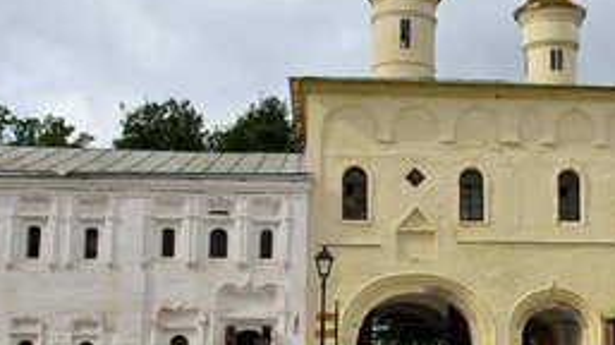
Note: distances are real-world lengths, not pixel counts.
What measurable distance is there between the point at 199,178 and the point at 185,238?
1758 millimetres

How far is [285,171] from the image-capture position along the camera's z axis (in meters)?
31.2

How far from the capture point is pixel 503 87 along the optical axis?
30.7 m

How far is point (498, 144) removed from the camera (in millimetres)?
30611

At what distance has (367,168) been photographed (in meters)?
30.6

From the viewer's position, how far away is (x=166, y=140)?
166 feet

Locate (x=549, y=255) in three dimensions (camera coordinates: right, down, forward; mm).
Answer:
(6920, 2365, 29566)

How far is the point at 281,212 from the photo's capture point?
3039cm

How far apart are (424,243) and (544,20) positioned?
28.9 ft

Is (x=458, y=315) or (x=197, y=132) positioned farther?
(x=197, y=132)

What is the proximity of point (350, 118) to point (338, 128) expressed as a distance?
45 cm

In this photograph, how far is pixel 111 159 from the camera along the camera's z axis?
109 ft

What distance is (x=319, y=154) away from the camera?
30.8m

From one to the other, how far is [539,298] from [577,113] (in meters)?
5.71

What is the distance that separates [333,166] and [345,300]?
3.95 m

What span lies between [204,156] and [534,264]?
432 inches

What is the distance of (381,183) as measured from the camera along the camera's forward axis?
100 feet

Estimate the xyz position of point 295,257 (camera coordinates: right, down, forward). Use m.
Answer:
(-0.32, 2.40, 29.92)

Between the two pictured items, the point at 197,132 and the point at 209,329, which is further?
the point at 197,132

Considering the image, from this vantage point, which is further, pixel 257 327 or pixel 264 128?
pixel 264 128

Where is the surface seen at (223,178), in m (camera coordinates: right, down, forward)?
(-2.34, 0.18, 30.69)
